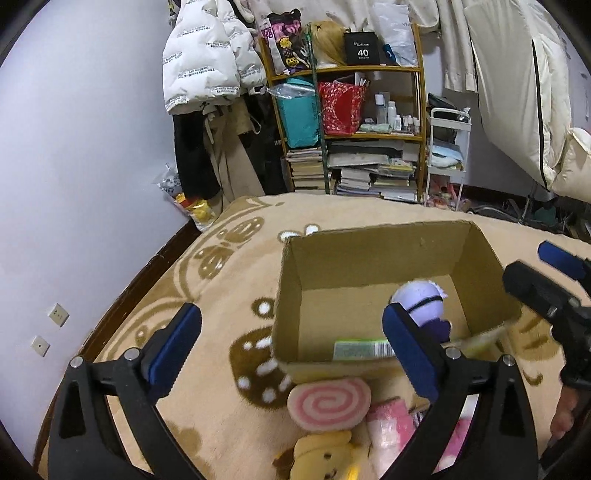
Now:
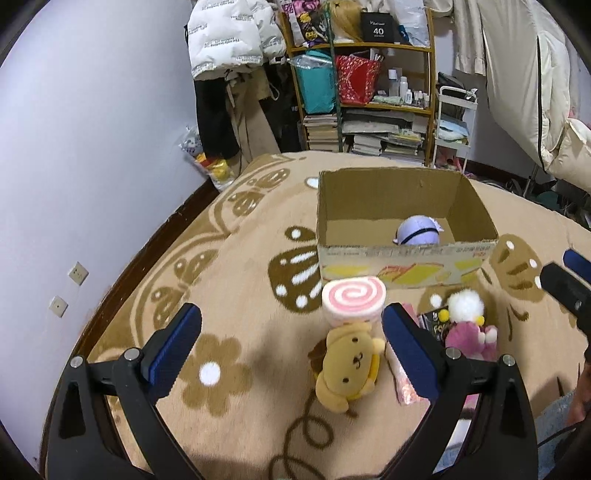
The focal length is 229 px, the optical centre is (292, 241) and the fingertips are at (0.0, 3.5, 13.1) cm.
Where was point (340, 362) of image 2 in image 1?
[308, 478]
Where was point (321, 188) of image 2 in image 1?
[285, 262]
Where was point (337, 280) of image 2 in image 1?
[307, 384]
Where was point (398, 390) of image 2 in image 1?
out of view
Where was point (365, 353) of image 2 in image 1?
[340, 469]
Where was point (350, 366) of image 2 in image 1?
out of view
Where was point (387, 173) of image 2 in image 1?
[377, 233]
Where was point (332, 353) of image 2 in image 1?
[300, 468]
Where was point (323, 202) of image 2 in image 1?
[288, 280]
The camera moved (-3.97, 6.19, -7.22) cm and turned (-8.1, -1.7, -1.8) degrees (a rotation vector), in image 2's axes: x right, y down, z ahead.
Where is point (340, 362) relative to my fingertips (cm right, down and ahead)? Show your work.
Same point in image 1: (308, 478)
Lens distortion: too large to triangulate
Estimated depth ≈ 21.6 cm
Right of the camera ≈ 5.1 cm
Down from the camera ≈ 13.0 cm
Offset = (right, down, depth) - fingertips = (5.1, 13.0, 21.6) - (0.0, 3.5, 13.1) = (5.1, 9.5, 8.5) cm
Would closing now pinch that exact spot? no
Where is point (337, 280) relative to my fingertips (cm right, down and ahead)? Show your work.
Same point in image 1: (307, 384)
Lens distortion: too large to triangulate
Estimated depth ≈ 29.2 cm
Right of the camera ≈ 5.9 cm
Down from the camera ≈ 5.2 cm
Offset = (right, down, depth) - fingertips = (5.9, 5.2, 29.2) - (0.0, 3.5, 13.1) = (5.9, 1.7, 16.1) cm
Would closing now pinch that exact spot? no
